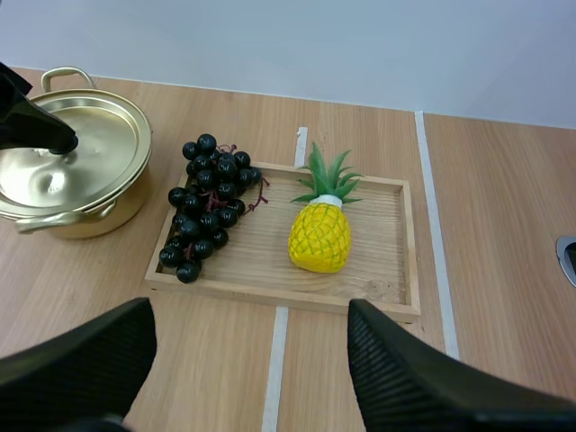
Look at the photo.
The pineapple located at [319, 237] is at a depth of 0.313m.
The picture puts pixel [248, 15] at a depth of 0.412m.
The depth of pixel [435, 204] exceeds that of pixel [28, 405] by 0.354m.
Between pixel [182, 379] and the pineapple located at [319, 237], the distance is 0.173m.
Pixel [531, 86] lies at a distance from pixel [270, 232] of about 0.390m.
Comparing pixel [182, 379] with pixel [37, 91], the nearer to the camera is pixel [182, 379].
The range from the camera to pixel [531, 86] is 0.451m.
